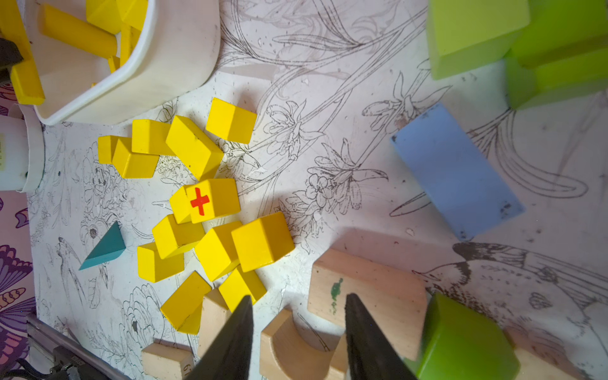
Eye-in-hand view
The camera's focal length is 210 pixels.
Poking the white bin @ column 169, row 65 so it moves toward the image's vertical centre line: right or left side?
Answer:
left
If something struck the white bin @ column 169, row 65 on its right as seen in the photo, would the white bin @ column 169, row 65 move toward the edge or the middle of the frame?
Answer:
the edge
